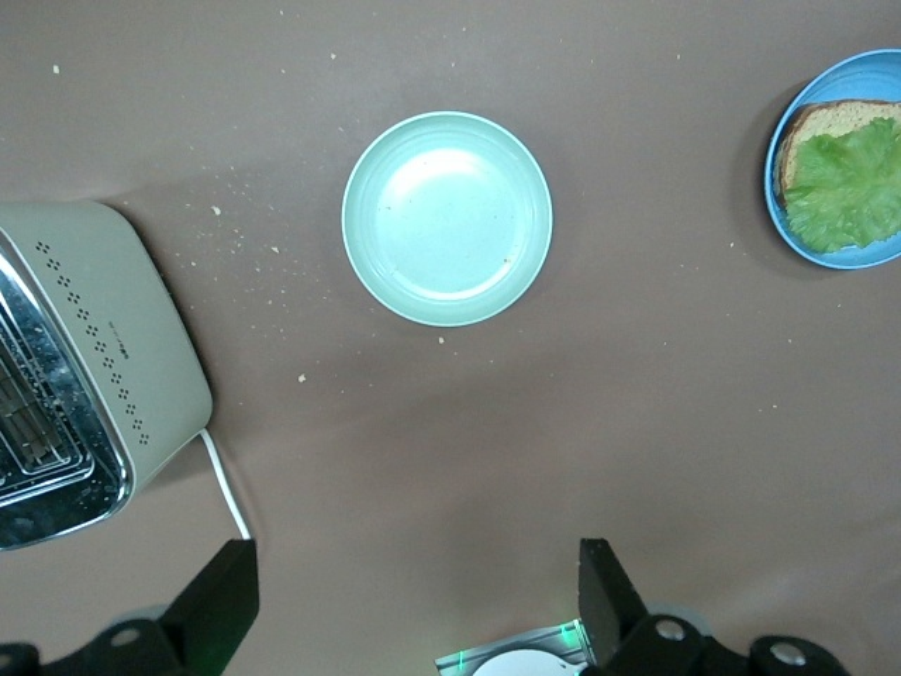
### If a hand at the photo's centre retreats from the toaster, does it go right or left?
right

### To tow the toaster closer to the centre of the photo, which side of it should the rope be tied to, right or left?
right

